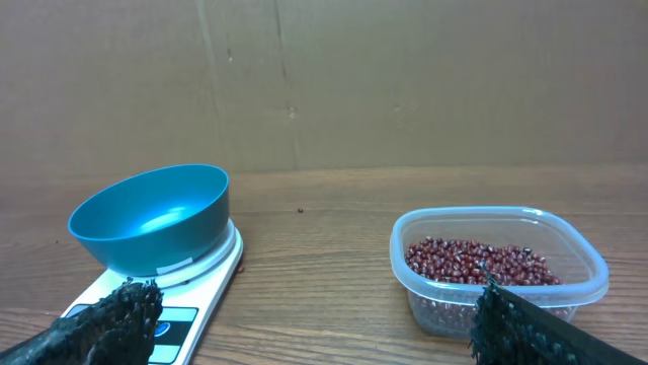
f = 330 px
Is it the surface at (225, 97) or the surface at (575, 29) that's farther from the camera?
surface at (225, 97)
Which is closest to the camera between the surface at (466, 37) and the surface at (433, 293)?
surface at (433, 293)
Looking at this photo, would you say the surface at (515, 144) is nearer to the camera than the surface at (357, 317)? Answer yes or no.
no
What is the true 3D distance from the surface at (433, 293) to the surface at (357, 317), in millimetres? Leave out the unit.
98
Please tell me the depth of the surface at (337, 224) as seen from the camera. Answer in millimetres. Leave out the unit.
463
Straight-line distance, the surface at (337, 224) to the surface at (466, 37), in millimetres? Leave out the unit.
353
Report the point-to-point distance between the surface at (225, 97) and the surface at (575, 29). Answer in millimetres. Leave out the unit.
576
